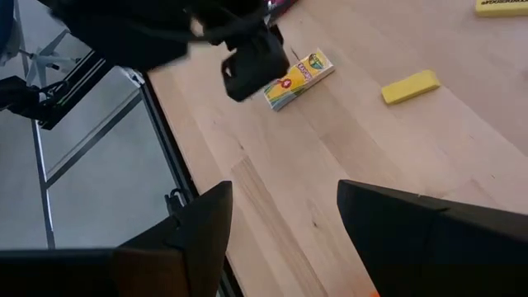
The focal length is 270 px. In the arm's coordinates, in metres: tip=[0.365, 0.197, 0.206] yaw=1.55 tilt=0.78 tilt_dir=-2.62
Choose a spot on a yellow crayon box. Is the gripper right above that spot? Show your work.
Yellow crayon box: pixel (312, 68)
Spot straight below the gripper: (361, 213)
Offset right in the image ~ -0.042 m
Offset up in the image ~ 0.184 m
Image right, in the arm's axes = (cos(yaw), sin(yaw)) = (cos(1.55), sin(1.55)) = (0.021, 1.000)
Image up, in the arm's axes = (-sin(yaw), cos(yaw)) = (-1.000, 0.021)
Move = offset right * image right + offset up * image up = -0.042 * (0.021, 1.000) + 0.184 * (-1.000, 0.021) = (-0.185, -0.038) m
Target = tip + move = (0.365, 0.197) + (-0.185, -0.038) = (0.180, 0.159) m
Length of the move = sqrt((-0.185)**2 + (-0.038)**2) = 0.189 m
Lined up (within 0.02 m)? 0.189 >= 0.02, so no
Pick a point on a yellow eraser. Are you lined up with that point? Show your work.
Yellow eraser: pixel (421, 82)
Spot straight below the gripper: (361, 213)
Offset right in the image ~ 0.076 m
Offset up in the image ~ 0.137 m
Image right, in the arm's axes = (cos(yaw), sin(yaw)) = (cos(1.55), sin(1.55)) = (0.021, 1.000)
Image up, in the arm's axes = (-sin(yaw), cos(yaw)) = (-1.000, 0.021)
Move = offset right * image right + offset up * image up = 0.076 * (0.021, 1.000) + 0.137 * (-1.000, 0.021) = (-0.135, 0.079) m
Target = tip + move = (0.365, 0.197) + (-0.135, 0.079) = (0.230, 0.276) m
Length of the move = sqrt((-0.135)**2 + 0.079**2) = 0.156 m
Lined up (within 0.02 m)? 0.156 >= 0.02, so no
